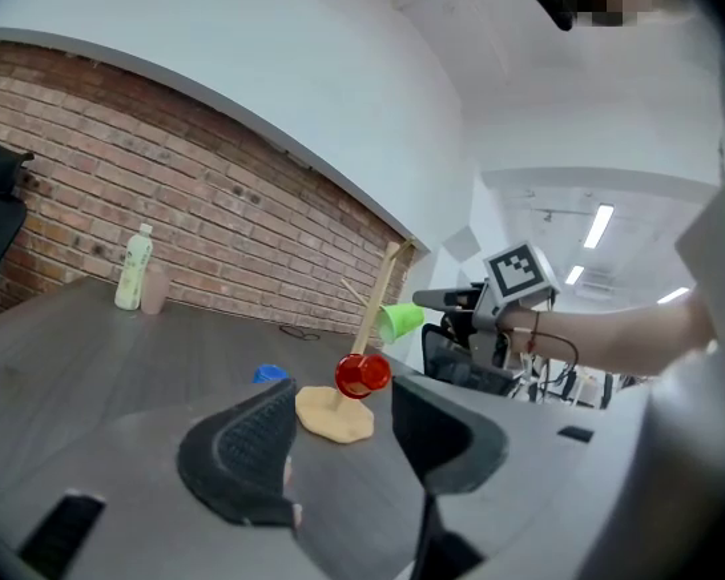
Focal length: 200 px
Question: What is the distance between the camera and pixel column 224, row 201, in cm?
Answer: I'd estimate 57.2cm.

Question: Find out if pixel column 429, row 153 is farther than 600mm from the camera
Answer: Yes

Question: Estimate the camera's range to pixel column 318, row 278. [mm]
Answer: Pixel column 318, row 278 sits about 917mm away.

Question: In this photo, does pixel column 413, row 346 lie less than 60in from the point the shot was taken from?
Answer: Yes

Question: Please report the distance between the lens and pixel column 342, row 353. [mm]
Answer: I'd say 753mm.

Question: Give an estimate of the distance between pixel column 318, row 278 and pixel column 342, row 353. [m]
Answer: It's about 0.363m.

